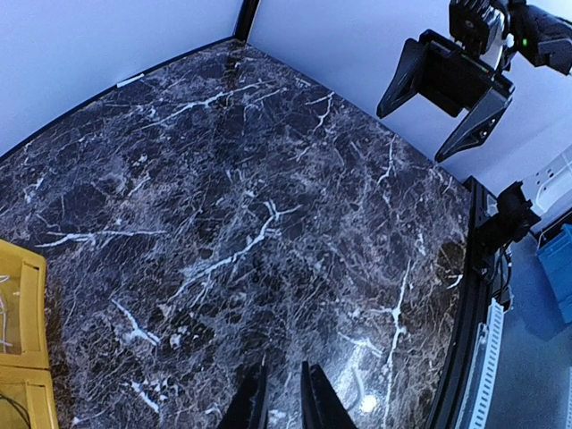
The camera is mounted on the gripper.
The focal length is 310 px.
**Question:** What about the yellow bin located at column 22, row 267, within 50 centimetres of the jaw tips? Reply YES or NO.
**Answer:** YES

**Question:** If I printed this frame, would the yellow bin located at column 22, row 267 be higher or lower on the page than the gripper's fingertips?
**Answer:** higher

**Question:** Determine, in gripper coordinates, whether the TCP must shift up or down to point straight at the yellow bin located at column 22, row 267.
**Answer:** down

